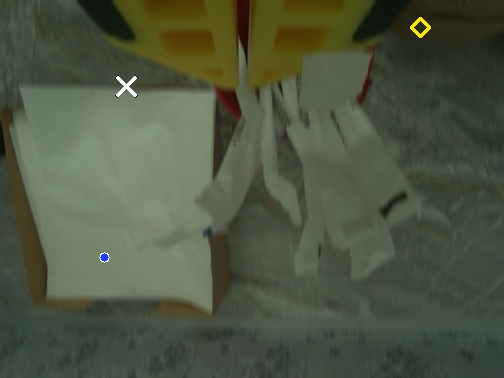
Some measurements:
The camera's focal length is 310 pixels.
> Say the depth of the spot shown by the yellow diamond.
20.3 cm
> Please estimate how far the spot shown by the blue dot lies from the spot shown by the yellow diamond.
34.2 cm
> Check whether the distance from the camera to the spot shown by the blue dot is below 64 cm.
Yes
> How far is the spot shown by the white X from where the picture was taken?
32.9 cm
